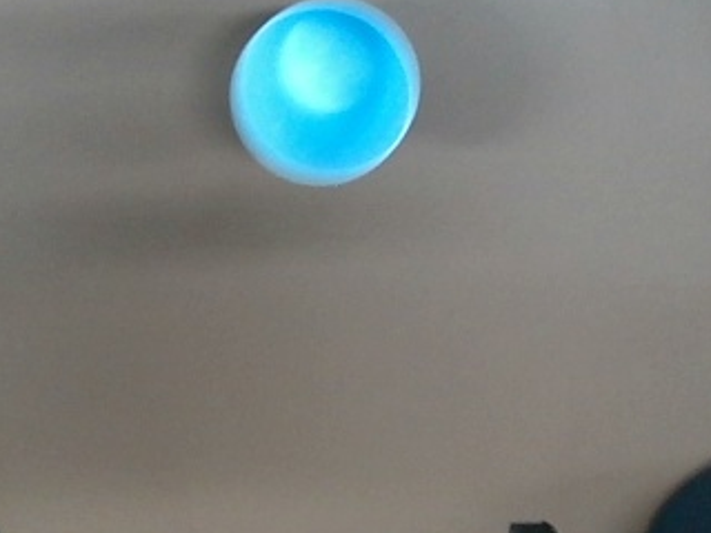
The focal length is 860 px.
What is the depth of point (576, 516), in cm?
52.6
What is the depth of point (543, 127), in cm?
44.7
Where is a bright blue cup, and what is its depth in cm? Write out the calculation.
Pixel: (327, 92)
Edges: (257, 159), (394, 23)
Size in the image = √((394 - 257)² + (159 - 23)²) = 193 px
Actual size ≈ 8.8 cm
Depth = focal length × actual size / size in the image = 860 × 8.8 / 193 = 39.2 cm
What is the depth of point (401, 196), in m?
0.464
